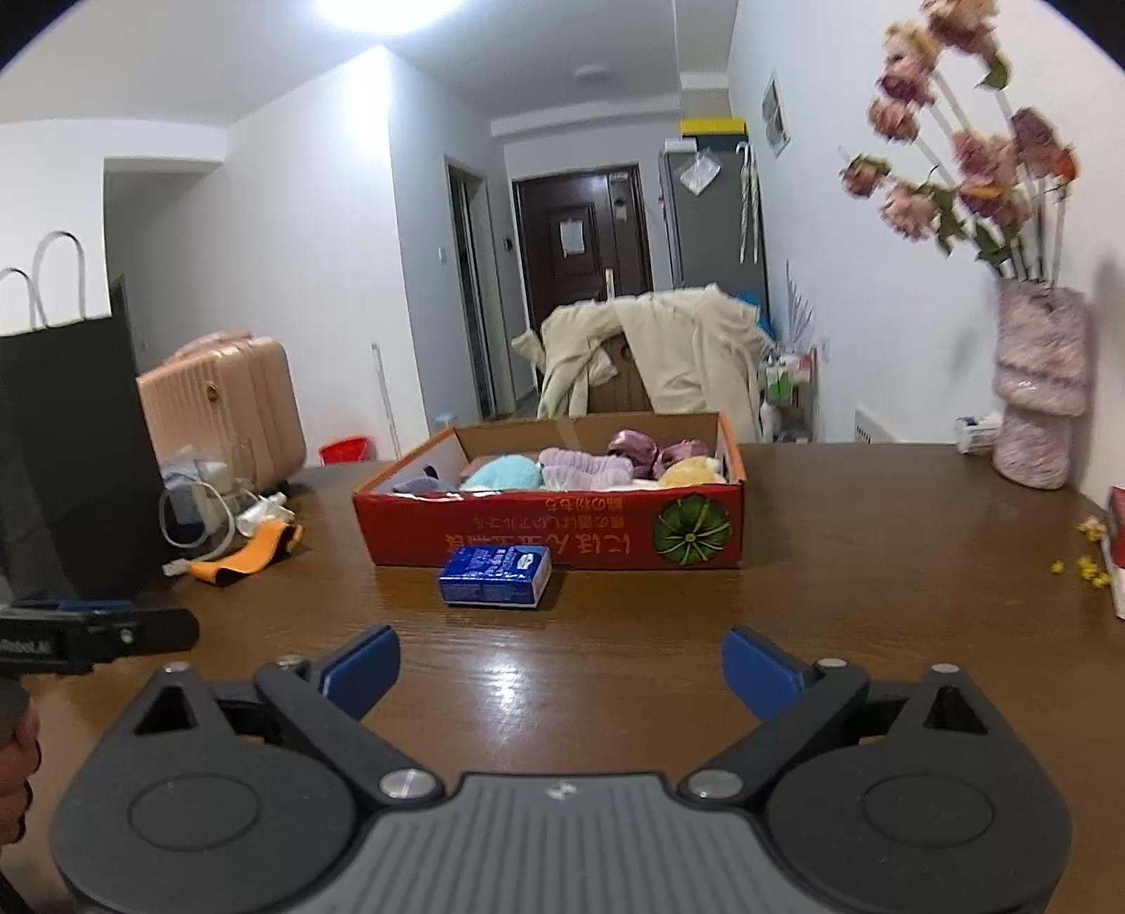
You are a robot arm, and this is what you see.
Let me know the length of the blue tissue pack. In centimetres, please. Number only. -> 8.3
Depth-wise, the blue tissue pack or the orange soft strap: which comes first? -> blue tissue pack
What is the distance between the camera and the red cardboard box in centimetres? Number only. -> 39.8
